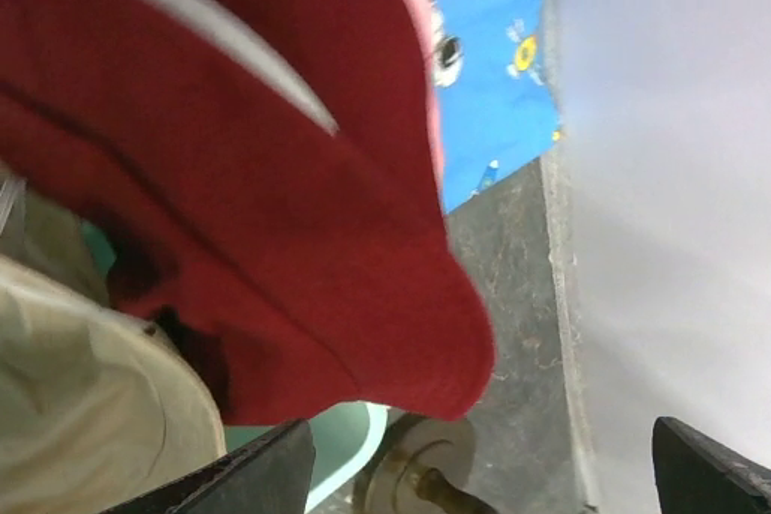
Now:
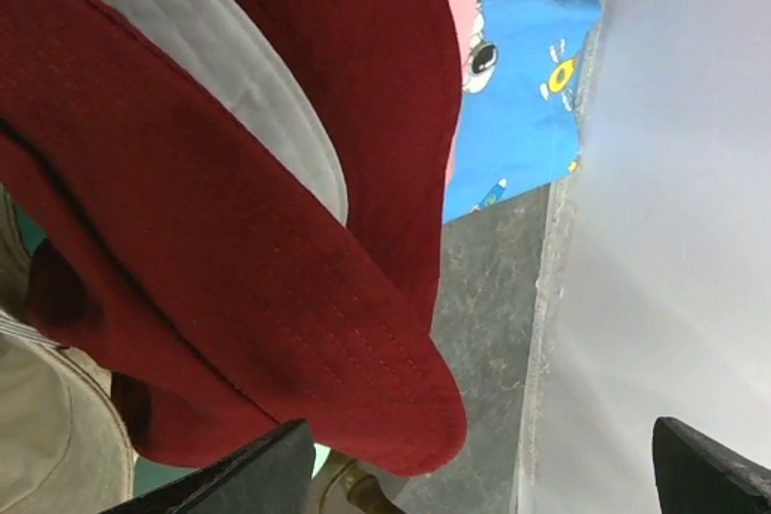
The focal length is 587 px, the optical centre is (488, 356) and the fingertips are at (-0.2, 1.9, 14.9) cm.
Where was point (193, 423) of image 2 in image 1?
[265, 366]
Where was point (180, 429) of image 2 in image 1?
[255, 381]
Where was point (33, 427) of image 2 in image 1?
[135, 428]
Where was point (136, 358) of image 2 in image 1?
[204, 303]
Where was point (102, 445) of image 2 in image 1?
[193, 419]
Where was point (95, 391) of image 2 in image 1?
[181, 366]
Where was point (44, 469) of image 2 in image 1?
[149, 460]
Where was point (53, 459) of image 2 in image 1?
[155, 449]
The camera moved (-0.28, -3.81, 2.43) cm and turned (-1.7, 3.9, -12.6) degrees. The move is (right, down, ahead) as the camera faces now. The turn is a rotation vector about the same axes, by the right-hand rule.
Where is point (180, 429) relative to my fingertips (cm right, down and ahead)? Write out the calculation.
Match in image 1: (255, 381)
Lens distortion: small
With the camera's turn undone = (255, 381) rotated by (1.7, -3.9, 12.6) degrees = (210, 307)
Shift in y = 307 - 429 = -122 px
Pixels from centre = 307 - 356 = -49 px
Depth = (focal length * move down - pixels from centre * move ahead) / shift = (587 * (-3.81) - (-49) * 2.43) / (-122) = (-2236.47 - (-119.07)) / (-122) = -2117.4 / (-122) = 17.4 cm
Right of the camera = (x - centre x) * depth / focal length = (180 - 488) * 17.4 / 587 = -9.1 cm
Down from the camera = (y - centre y) * depth / focal length = (429 - 356) * 17.4 / 587 = 2.2 cm
From the fingertips = (right, down, depth) - fingertips = (-9.1, 2.2, 17.4) - (-0.2, 1.9, 14.9) = (-8.9, 0.3, 2.5) cm
Is that point where the fingertips would close? no
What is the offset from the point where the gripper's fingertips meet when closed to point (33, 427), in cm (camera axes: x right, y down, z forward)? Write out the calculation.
Match in image 1: (135, 428)
Lens distortion: small
With the camera's turn undone = (135, 428) rotated by (1.7, -3.9, 12.6) degrees = (73, 327)
Shift in y = 327 - 427 = -100 px
Pixels from centre = 327 - 356 = -29 px
Depth = (focal length * move down - pixels from centre * move ahead) / shift = (587 * (-3.81) - (-29) * 2.43) / (-100) = (-2236.47 - (-70.47)) / (-100) = -2166 / (-100) = 21.7 cm
Right of the camera ~ -17.1 cm
Down from the camera ~ 2.7 cm
From the fingertips = (right, down, depth) - fingertips = (-17.1, 2.7, 21.7) - (-0.2, 1.9, 14.9) = (-16.9, 0.8, 6.8) cm
Is that point where the fingertips would close? no
